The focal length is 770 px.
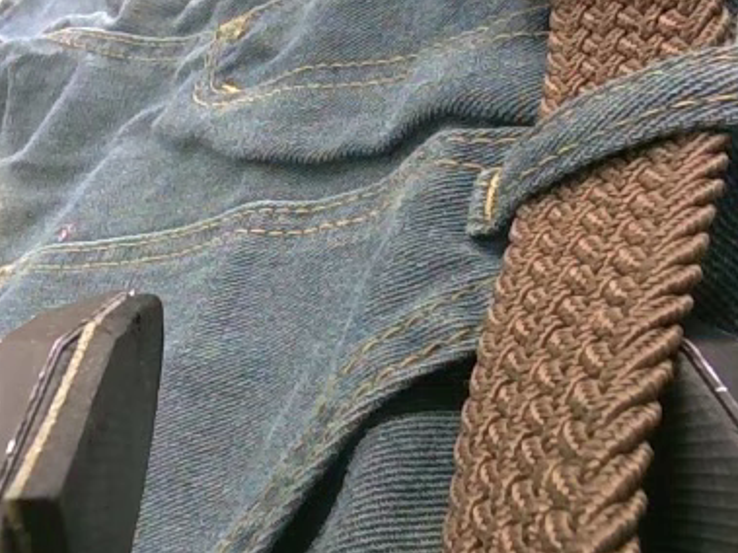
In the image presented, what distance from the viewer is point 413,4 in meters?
0.17

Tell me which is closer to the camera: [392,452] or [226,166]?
[392,452]

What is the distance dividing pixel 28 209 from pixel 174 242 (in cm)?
10.9

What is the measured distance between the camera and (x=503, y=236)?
0.10 metres

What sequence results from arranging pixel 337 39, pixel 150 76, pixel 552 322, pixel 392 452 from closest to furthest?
1. pixel 552 322
2. pixel 392 452
3. pixel 337 39
4. pixel 150 76

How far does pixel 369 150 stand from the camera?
0.15 metres

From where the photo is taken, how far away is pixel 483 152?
0.11 metres

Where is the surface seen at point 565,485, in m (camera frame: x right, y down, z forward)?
(0.018, 0.019, 0.069)

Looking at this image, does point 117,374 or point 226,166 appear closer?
point 117,374

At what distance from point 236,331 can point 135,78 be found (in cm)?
13.8

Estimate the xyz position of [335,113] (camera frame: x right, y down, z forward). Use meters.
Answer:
(-0.007, -0.034, 0.160)

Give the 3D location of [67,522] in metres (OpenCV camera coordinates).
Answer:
(-0.024, 0.020, 0.059)

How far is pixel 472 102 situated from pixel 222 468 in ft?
0.25

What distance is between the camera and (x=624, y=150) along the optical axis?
0.09m

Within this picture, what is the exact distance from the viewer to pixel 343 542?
9.7 cm

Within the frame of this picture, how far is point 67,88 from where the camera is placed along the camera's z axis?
27.7cm

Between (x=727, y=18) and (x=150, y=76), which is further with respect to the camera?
(x=150, y=76)

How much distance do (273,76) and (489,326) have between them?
119mm

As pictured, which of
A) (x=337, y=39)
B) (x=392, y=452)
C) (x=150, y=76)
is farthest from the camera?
(x=150, y=76)

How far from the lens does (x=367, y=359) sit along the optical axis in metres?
0.11

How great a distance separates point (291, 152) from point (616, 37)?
0.263 feet

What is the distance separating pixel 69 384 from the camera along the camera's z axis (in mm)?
66
